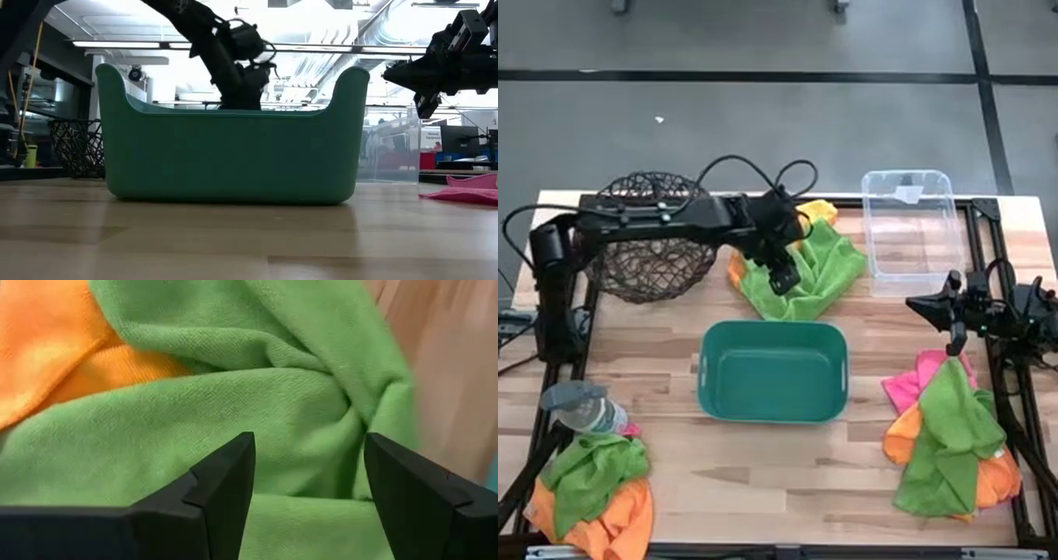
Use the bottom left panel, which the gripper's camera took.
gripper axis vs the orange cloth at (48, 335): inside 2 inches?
nope
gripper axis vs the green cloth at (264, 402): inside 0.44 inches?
nope
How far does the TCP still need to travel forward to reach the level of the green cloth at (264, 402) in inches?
2.2 inches
